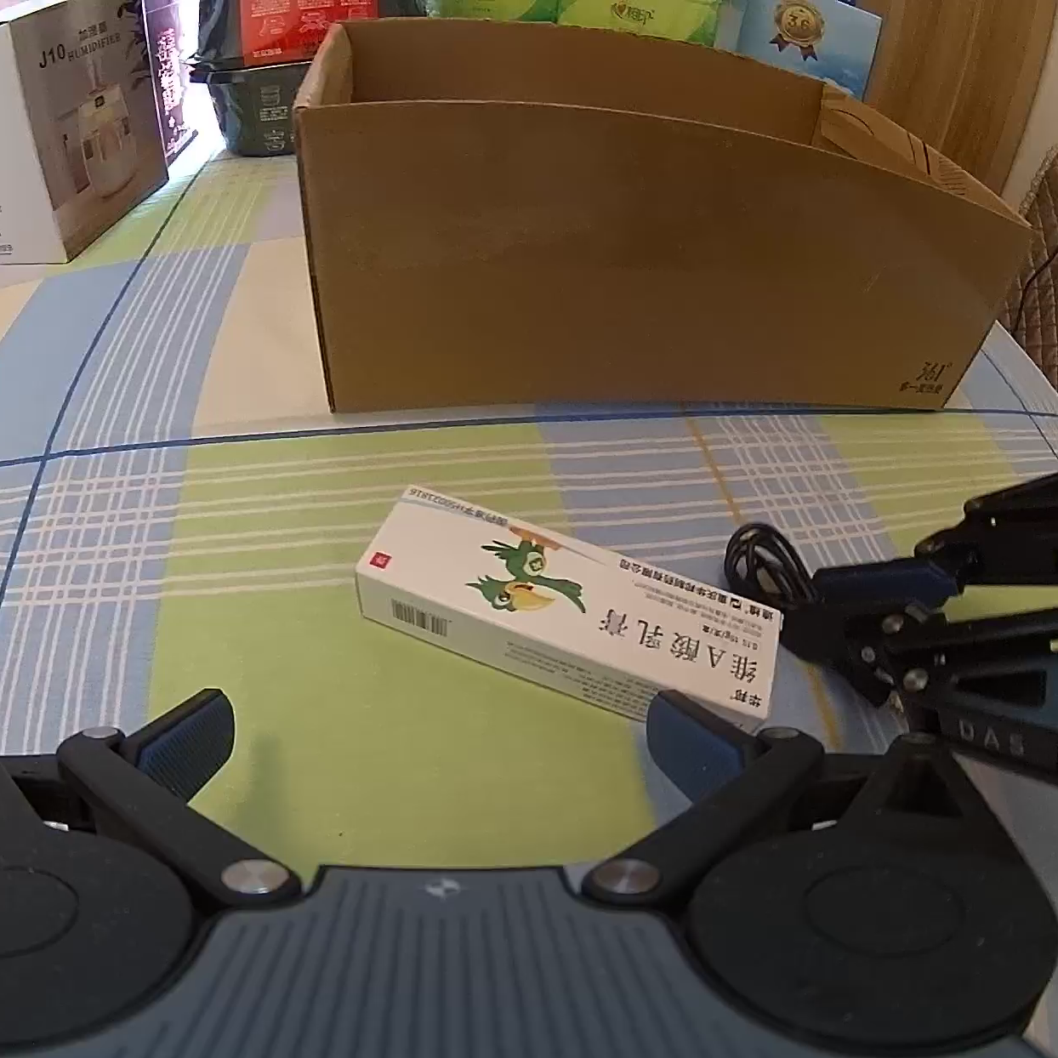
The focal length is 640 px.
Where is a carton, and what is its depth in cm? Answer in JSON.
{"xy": [570, 616], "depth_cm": 17.1}
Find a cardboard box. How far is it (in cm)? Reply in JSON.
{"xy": [541, 213], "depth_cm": 18.4}
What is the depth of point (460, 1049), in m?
0.038
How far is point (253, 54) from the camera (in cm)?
34.5
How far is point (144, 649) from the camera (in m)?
0.190
